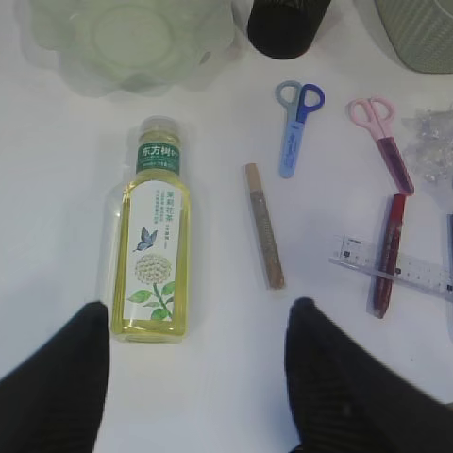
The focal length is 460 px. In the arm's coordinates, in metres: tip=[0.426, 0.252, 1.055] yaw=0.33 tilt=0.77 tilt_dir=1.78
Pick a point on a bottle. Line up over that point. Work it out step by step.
Bottle: at (153, 266)
Going straight down, the gripper lands at: (151, 382)
Offset right in the image ≈ -0.005 m
Offset up in the image ≈ 0.082 m
Image right, in the arm's axes = (cos(yaw), sin(yaw)) = (cos(0.33), sin(0.33)) = (0.946, 0.324)
Image up, in the arm's axes = (-sin(yaw), cos(yaw)) = (-0.324, 0.946)
Move = offset right × image right + offset up × image up = -0.005 × (0.946, 0.324) + 0.082 × (-0.324, 0.946) = (-0.031, 0.076) m
Target = tip + move = (0.426, 0.252) + (-0.031, 0.076) = (0.395, 0.328) m
Distance to move = √((-0.031)² + 0.076²) = 0.082 m
Already lined up (within 0.02 m)? 0.082 ≥ 0.02, so no
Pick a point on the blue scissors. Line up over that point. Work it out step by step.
Blue scissors: at (297, 110)
Going straight down, the gripper lands at: (151, 382)
Offset right in the image ≈ 0.147 m
Offset up in the image ≈ 0.280 m
Image right, in the arm's axes = (cos(yaw), sin(yaw)) = (cos(0.33), sin(0.33)) = (0.946, 0.324)
Image up, in the arm's axes = (-sin(yaw), cos(yaw)) = (-0.324, 0.946)
Move = offset right × image right + offset up × image up = 0.147 × (0.946, 0.324) + 0.280 × (-0.324, 0.946) = (0.048, 0.313) m
Target = tip + move = (0.426, 0.252) + (0.048, 0.313) = (0.474, 0.565) m
Distance to move = √(0.048² + 0.313²) = 0.317 m
Already lined up (within 0.02 m)? 0.317 ≥ 0.02, so no
